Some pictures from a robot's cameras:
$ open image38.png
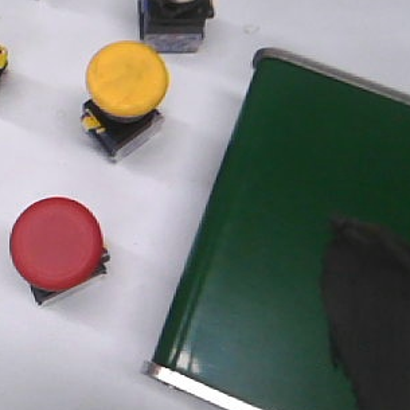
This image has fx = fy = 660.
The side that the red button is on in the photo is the left.
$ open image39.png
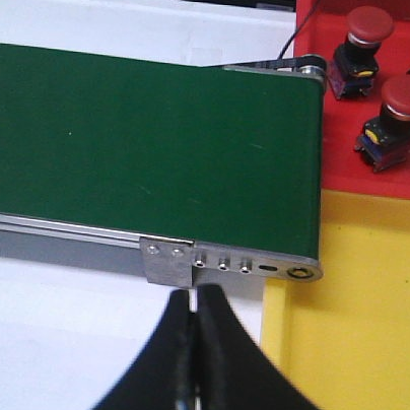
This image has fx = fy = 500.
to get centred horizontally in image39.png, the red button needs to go left.
